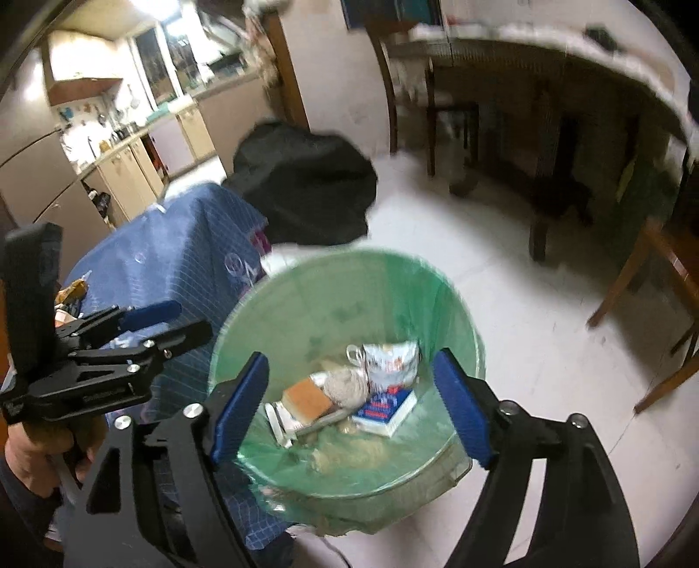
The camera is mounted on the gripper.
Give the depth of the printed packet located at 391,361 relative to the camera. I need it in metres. 0.321
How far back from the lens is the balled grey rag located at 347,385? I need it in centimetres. 30.0
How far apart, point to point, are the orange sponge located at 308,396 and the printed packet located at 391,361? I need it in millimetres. 109
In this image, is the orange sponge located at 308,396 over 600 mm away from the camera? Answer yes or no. no
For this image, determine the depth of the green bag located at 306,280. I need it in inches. 12.0
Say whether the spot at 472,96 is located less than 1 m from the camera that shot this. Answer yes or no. yes
